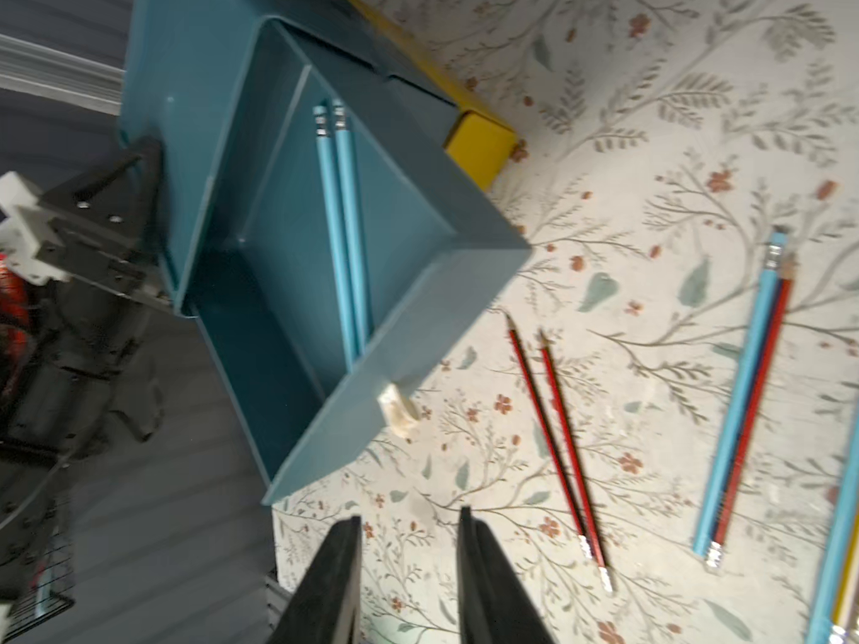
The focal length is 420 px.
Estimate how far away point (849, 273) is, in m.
0.22
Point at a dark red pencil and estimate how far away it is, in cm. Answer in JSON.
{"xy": [790, 265], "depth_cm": 23.4}
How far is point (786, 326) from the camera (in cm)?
23.7
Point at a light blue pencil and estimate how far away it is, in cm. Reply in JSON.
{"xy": [760, 315], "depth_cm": 24.1}
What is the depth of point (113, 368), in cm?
31.4
